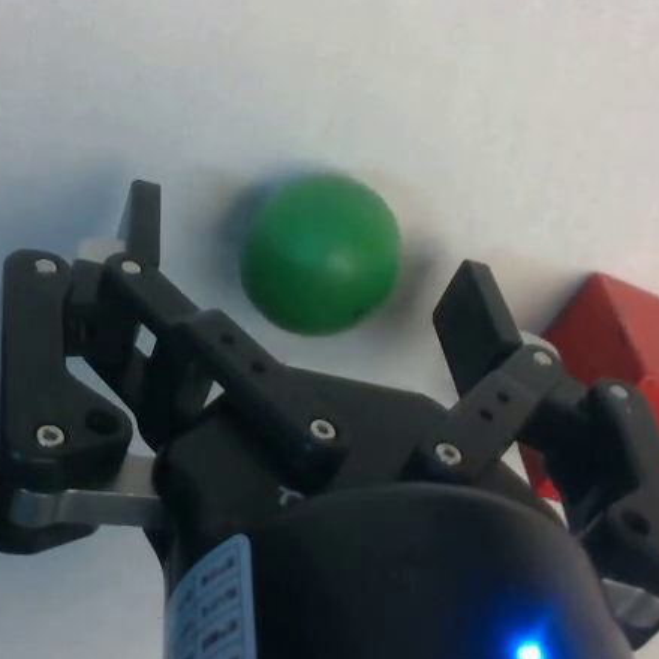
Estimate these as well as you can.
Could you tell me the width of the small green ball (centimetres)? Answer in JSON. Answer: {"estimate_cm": 4}
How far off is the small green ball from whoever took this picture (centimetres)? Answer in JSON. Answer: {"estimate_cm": 23}
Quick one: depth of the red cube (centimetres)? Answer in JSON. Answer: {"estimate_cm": 25}
